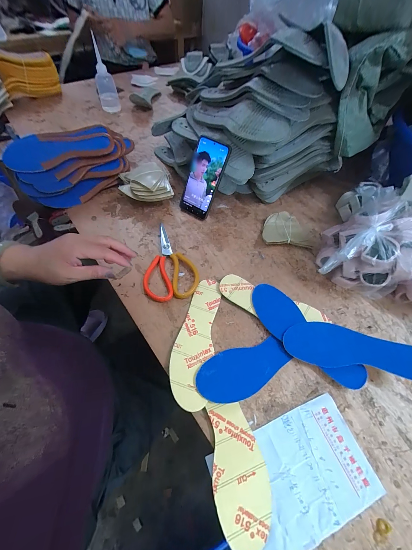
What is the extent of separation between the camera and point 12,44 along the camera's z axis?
1.40m

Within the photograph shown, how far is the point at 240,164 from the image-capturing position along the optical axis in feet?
1.54

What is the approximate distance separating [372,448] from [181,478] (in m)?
0.79

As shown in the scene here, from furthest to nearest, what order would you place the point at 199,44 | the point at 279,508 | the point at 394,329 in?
the point at 199,44 → the point at 394,329 → the point at 279,508

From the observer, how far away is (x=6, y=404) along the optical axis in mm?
182

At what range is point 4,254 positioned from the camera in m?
0.30

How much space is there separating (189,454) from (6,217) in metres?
1.86

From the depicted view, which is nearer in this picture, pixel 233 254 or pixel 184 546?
pixel 233 254

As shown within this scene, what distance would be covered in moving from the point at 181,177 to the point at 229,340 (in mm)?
434

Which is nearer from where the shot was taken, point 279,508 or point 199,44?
point 279,508

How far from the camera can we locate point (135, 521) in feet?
2.40

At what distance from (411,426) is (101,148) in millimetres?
782

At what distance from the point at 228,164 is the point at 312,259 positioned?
280 mm

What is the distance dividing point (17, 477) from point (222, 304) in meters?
0.32

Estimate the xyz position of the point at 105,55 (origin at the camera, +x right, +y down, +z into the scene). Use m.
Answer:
(-0.548, -1.195, 1.165)

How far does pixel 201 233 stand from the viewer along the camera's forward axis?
499mm

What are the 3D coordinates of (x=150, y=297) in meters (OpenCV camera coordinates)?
(-0.106, 0.043, 0.405)

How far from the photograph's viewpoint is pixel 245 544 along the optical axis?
25.0 centimetres

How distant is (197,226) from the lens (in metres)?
0.51

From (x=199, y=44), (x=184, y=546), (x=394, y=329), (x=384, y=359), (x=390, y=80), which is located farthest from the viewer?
(x=199, y=44)

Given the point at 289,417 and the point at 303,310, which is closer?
the point at 289,417

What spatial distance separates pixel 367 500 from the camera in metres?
0.28

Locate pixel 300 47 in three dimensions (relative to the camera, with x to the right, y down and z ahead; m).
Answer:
(0.157, -0.380, 0.357)
